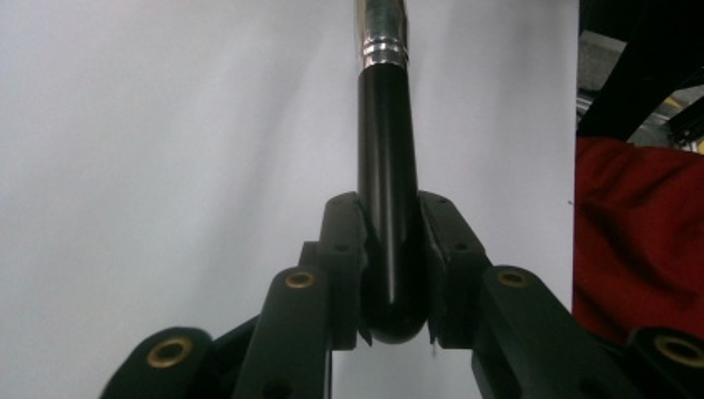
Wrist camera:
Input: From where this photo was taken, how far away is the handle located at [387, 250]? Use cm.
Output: 8.8 centimeters
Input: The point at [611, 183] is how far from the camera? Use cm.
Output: 28.5 centimeters
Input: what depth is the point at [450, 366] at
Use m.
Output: 0.154 meters
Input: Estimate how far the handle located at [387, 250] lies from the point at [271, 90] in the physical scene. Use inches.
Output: 6.1 inches
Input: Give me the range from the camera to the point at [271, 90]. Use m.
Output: 0.211 meters
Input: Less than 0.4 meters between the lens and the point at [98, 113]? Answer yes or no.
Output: yes
